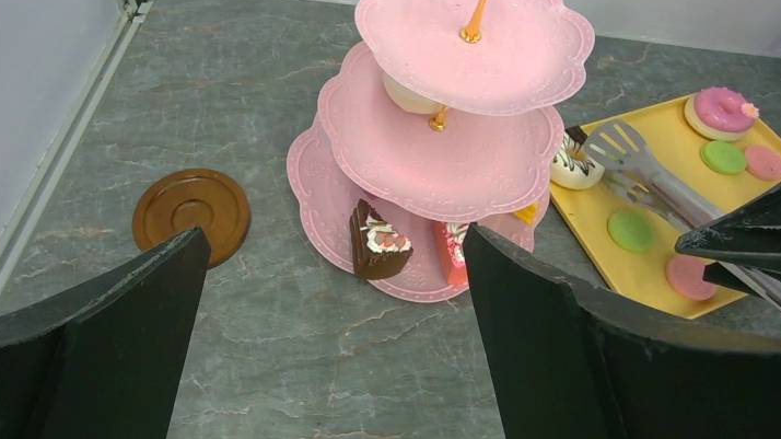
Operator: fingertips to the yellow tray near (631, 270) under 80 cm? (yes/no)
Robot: Yes
